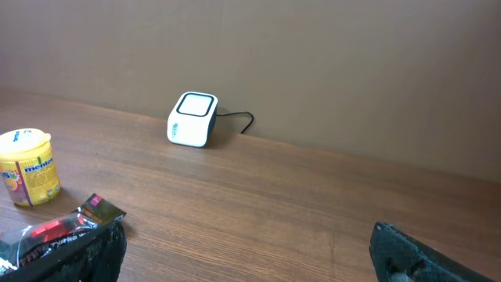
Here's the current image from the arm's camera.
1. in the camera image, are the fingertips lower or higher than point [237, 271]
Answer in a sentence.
In the camera image, the fingertips appear higher than point [237, 271].
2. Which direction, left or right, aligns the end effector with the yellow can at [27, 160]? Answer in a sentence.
To grasp the yellow can at [27, 160], the jaws have to slide left.
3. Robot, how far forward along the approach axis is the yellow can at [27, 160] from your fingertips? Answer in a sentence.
The along-axis distance from the fingertips to the yellow can at [27, 160] works out to 0.202 meters.
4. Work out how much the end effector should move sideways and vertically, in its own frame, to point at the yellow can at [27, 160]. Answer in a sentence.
In gripper coordinates, pointing the fingers straight at the yellow can at [27, 160] calls for a shift of 0.279 meters left and 0.084 meters down.
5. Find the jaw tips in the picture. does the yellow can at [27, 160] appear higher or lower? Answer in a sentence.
The yellow can at [27, 160] is higher in the picture.
